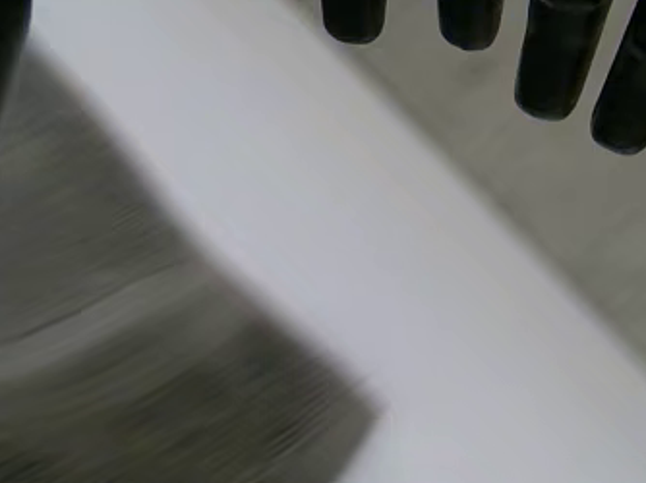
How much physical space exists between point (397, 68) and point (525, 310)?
255mm

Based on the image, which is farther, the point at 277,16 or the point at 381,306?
the point at 277,16

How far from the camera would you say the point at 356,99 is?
65.6cm

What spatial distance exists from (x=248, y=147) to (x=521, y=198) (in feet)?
0.98

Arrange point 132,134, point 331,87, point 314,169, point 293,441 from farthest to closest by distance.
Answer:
point 331,87
point 314,169
point 132,134
point 293,441

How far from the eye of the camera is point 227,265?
1.205 feet

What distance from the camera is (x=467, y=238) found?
599 mm

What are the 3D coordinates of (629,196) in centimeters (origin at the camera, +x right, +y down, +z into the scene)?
(25.2, -3.7, 63.3)

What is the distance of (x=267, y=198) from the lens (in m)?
0.44

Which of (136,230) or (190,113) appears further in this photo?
(190,113)

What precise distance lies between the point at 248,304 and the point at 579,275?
0.40m

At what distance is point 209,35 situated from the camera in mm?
551

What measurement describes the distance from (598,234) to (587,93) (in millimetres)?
117

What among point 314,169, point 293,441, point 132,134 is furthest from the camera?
point 314,169

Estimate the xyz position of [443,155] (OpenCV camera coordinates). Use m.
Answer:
(0.108, -0.076, 0.692)

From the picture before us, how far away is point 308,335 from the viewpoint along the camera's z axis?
1.211 ft

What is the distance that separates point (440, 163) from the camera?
0.68m

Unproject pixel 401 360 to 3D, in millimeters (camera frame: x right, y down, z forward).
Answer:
(42, 64, 408)

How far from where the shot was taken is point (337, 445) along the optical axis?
324mm

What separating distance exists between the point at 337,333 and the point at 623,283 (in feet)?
1.19

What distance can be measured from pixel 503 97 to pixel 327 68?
151 millimetres

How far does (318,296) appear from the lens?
0.40m

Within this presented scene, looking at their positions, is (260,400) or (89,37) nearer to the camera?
(260,400)
